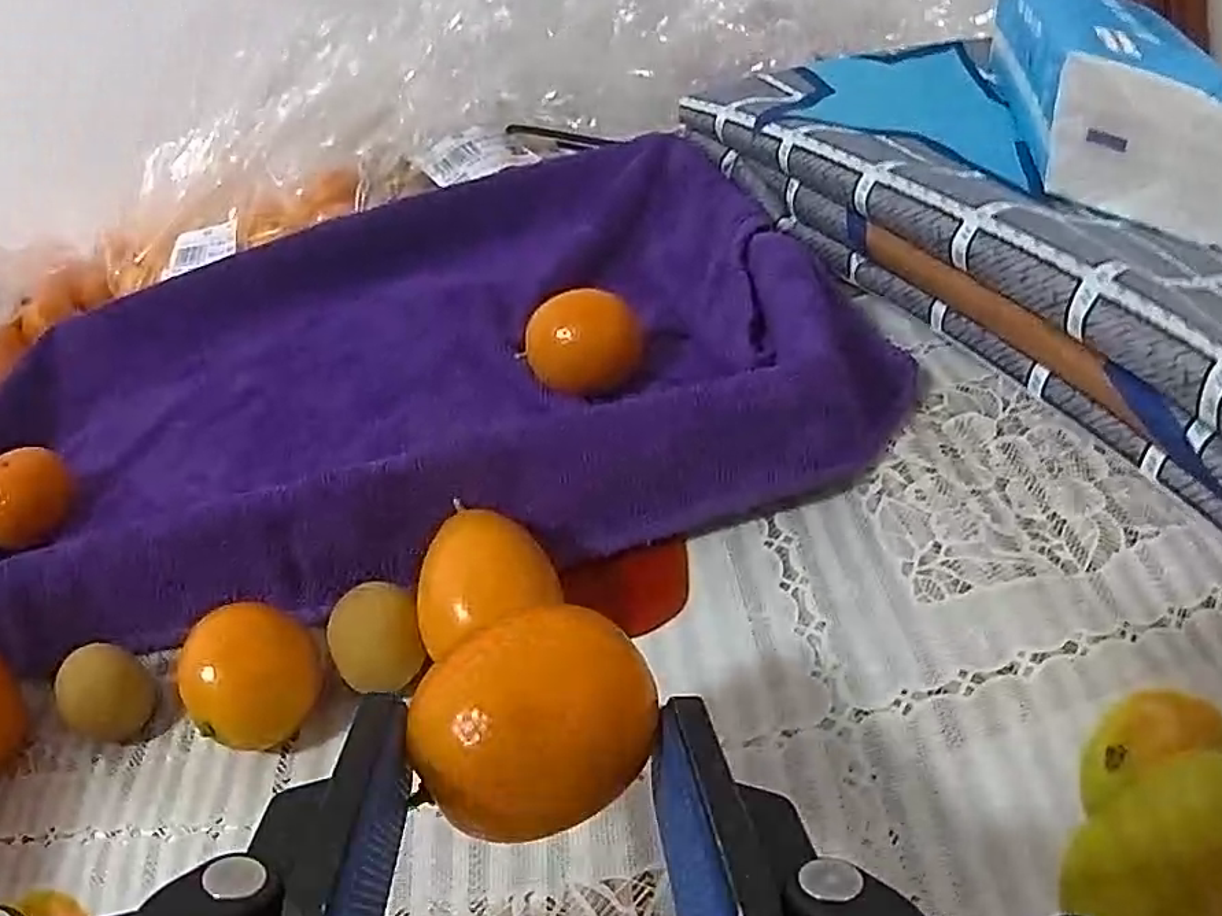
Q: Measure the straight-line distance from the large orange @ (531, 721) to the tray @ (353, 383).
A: 22 cm.
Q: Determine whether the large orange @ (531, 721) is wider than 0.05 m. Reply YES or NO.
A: NO.
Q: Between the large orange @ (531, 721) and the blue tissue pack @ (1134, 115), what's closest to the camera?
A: The large orange.
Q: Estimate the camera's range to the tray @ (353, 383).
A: 30 cm.
